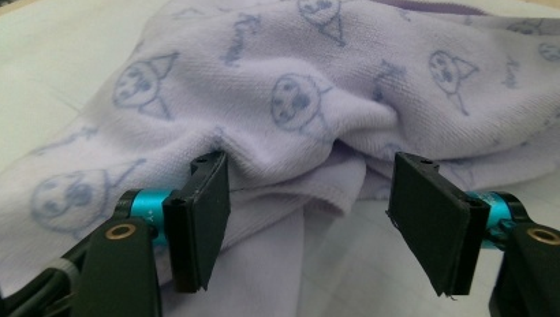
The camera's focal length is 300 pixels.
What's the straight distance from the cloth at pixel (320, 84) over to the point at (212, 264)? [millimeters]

65 mm.

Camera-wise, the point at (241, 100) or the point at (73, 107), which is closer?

The point at (241, 100).

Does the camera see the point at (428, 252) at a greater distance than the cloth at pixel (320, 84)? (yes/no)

No.

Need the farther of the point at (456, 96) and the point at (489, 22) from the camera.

The point at (489, 22).

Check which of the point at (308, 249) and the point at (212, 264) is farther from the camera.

The point at (308, 249).

